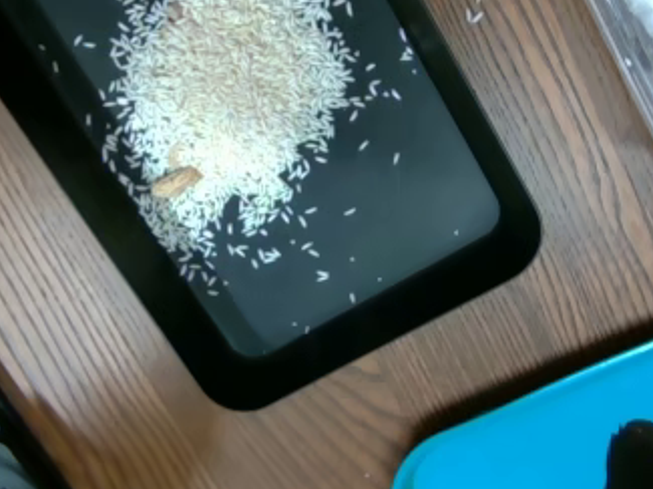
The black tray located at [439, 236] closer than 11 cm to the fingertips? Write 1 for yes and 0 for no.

0

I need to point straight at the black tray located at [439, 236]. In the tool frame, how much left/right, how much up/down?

7.3 cm to the right, then 9.0 cm down

